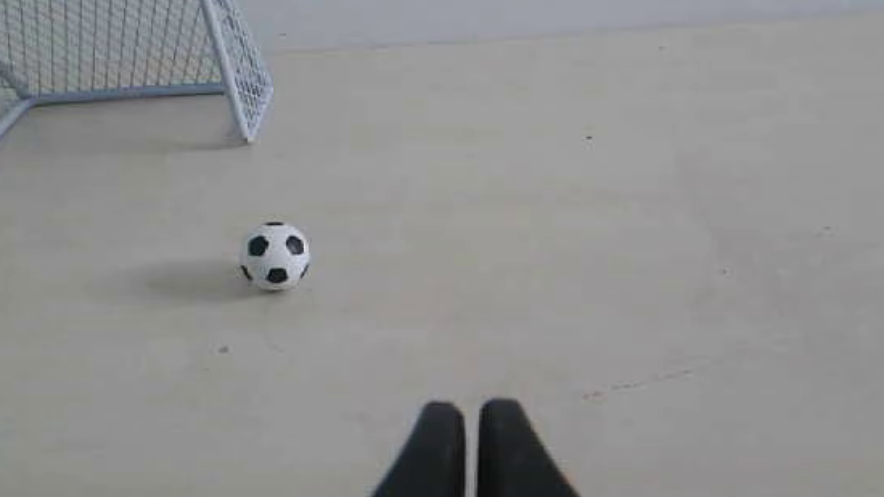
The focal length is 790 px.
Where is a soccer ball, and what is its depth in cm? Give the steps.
Location: (277, 254)
Edges: (240, 256), (309, 256)
Apparent span = 309 - 240 = 69 px
Real span ≈ 3.4 cm
Depth = focal length * real span / apparent span = 790 * 3.4 / 69 = 38.9 cm
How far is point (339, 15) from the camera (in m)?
0.66
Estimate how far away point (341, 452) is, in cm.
33.4
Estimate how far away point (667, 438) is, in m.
0.33
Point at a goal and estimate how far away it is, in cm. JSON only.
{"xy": [73, 32], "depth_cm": 62.2}
